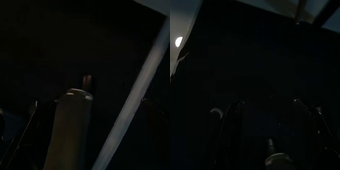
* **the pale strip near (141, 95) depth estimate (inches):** 25.1
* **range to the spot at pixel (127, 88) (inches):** 25.4
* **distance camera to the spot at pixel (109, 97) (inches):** 25.6
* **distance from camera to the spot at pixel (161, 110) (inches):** 3.4
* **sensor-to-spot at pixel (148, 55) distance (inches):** 25.4
